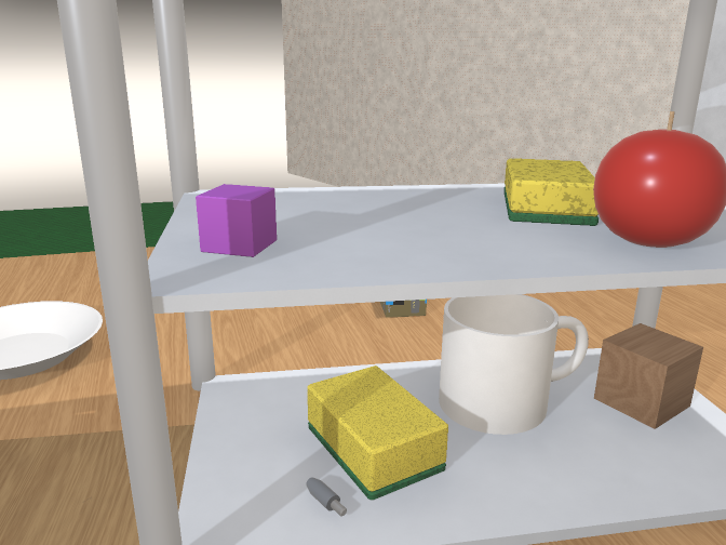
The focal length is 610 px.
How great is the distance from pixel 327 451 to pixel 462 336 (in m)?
0.127

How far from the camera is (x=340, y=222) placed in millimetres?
397

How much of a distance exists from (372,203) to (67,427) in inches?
11.55

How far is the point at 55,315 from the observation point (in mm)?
642

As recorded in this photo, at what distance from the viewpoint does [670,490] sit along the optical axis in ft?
1.306

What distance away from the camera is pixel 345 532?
1.197 ft

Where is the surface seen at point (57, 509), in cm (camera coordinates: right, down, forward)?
(-19.4, 15.1, 39.6)

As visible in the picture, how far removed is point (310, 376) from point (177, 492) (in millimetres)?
157

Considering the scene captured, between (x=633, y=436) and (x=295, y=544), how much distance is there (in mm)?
264

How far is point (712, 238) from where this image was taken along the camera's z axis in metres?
0.370

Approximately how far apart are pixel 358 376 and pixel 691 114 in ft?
1.166

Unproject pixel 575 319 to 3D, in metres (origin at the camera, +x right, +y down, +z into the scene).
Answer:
(0.170, 0.038, 0.483)

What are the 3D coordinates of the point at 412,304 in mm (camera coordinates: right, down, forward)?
(55, 35, 675)

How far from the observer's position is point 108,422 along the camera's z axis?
1.607 ft

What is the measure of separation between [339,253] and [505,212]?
145 mm

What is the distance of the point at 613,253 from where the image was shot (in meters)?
0.341

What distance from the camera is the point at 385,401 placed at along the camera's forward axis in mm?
429

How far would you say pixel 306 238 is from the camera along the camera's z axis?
363 millimetres
